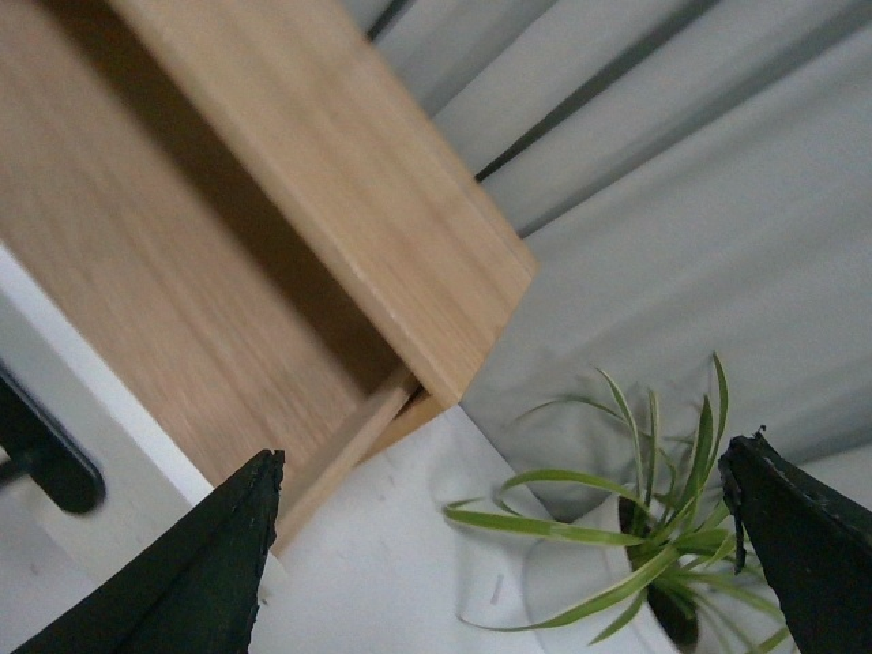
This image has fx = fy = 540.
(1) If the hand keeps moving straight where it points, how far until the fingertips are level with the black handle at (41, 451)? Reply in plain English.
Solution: In the pointing direction, the distance still to close between the jaws and the black handle at (41, 451) is 4.8 cm.
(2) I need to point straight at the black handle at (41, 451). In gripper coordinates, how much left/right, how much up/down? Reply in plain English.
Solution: The alignment correction needed for the black handle at (41, 451) in gripper coordinates is 12.9 cm left and 4.4 cm down.
